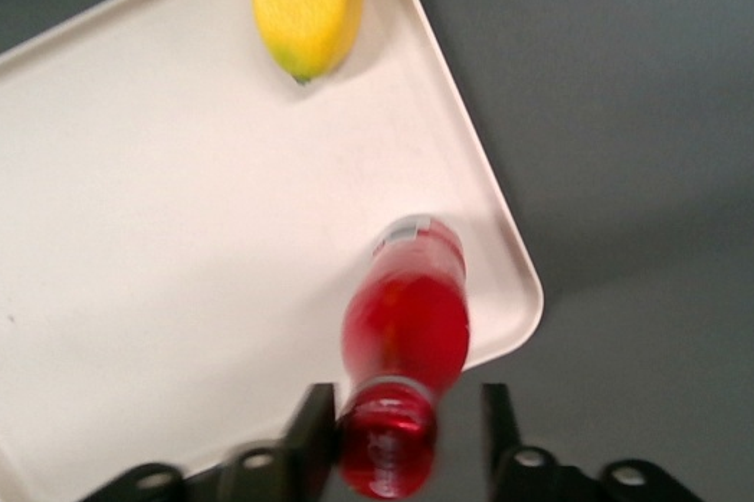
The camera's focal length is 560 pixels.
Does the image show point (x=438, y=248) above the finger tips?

Yes.

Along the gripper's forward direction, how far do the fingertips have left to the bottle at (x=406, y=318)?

3.8cm or so.

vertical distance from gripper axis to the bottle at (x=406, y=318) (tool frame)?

Should be 1.5cm up.

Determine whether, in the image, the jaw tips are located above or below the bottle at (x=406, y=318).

The jaw tips appear below the bottle at (x=406, y=318) in the image.

